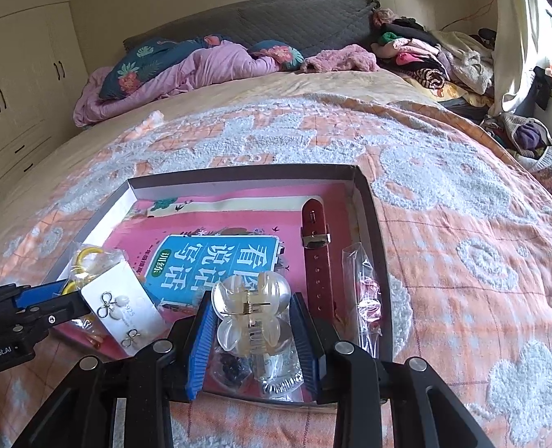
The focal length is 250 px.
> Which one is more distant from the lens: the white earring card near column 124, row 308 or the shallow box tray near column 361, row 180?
The shallow box tray.
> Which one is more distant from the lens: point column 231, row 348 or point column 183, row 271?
Point column 183, row 271.
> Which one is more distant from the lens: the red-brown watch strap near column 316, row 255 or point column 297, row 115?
Point column 297, row 115.
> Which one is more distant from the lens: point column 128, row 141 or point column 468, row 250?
Point column 128, row 141.
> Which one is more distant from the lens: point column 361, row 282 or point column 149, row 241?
Point column 149, row 241.
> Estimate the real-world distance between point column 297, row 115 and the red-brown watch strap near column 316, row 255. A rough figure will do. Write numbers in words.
Forty-eight centimetres.
